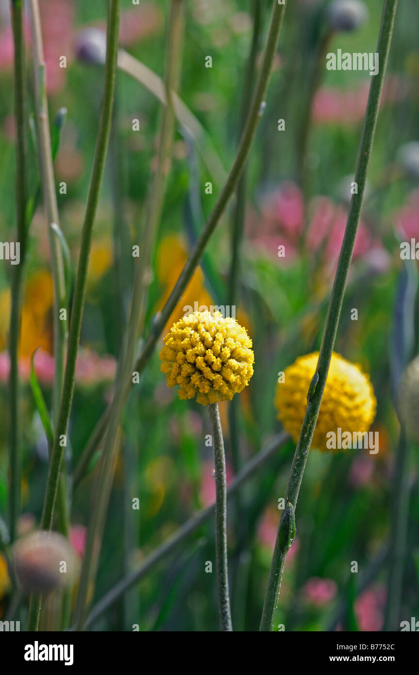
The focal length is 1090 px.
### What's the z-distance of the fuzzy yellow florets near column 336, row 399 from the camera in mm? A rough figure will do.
The depth is 342 mm.

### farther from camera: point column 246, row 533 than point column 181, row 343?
Yes.

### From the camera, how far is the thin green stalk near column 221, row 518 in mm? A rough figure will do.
Roughly 299 mm from the viewpoint.

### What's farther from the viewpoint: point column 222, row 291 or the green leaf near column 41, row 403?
Point column 222, row 291 lies farther out.

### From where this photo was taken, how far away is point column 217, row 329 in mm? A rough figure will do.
297 mm, roughly.

